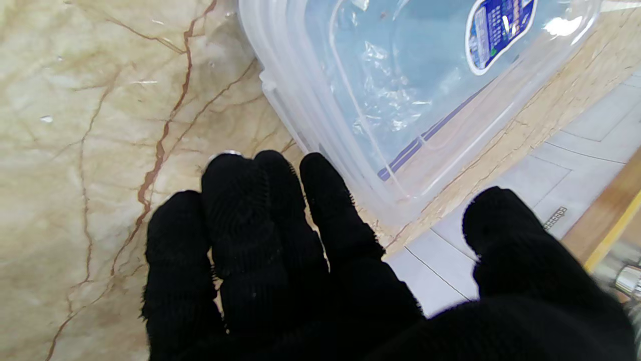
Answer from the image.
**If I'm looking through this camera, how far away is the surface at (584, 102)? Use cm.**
51.0 cm

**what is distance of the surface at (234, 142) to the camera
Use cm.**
17.1 cm

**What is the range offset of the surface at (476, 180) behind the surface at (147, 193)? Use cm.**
23.8 cm

